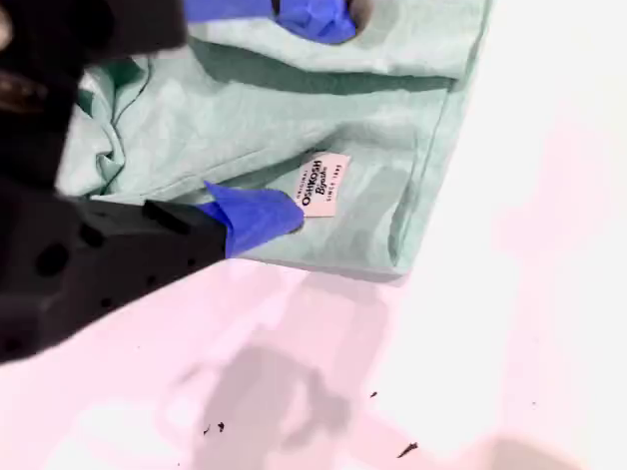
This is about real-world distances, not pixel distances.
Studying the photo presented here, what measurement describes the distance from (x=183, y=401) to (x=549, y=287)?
0.448 ft

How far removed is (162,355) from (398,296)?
104mm

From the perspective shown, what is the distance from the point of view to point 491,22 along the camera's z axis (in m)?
0.121

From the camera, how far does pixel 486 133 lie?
119 millimetres

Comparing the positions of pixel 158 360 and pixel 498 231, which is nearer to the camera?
pixel 498 231

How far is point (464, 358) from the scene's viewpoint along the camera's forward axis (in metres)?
0.117

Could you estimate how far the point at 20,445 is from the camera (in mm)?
222

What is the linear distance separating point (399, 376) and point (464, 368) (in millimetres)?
19

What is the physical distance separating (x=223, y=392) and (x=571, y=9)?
170mm

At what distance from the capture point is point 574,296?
0.342 ft

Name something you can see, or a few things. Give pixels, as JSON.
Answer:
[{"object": "label", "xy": [323, 183]}]

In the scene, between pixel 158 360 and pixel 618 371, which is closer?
pixel 618 371

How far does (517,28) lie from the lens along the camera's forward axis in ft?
0.385

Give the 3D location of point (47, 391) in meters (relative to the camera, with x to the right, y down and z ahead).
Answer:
(-0.123, 0.080, 0.216)

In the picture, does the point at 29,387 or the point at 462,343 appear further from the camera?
the point at 29,387

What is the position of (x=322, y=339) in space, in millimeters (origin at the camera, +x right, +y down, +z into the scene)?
(3, 37, 141)

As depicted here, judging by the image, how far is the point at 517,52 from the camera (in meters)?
0.117

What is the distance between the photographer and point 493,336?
0.113 meters
